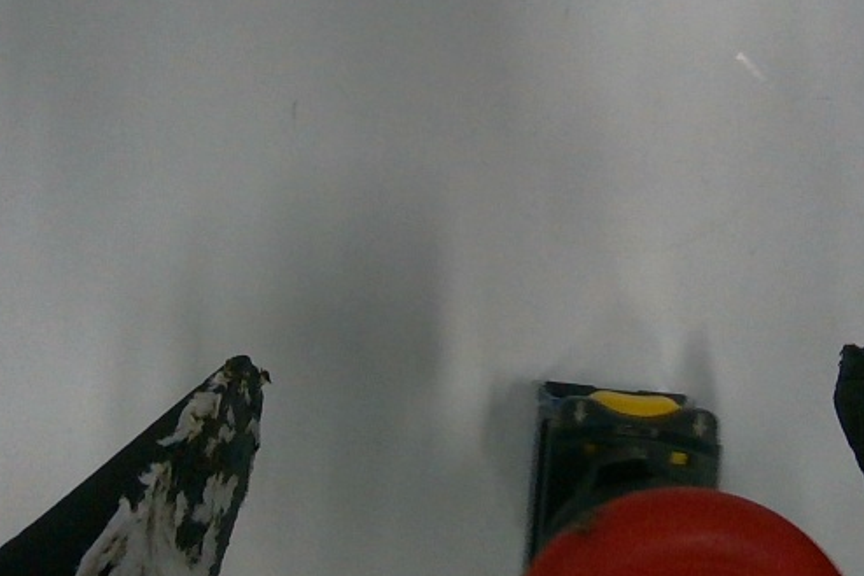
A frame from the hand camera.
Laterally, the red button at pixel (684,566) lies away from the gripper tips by 0.9 centimeters right.
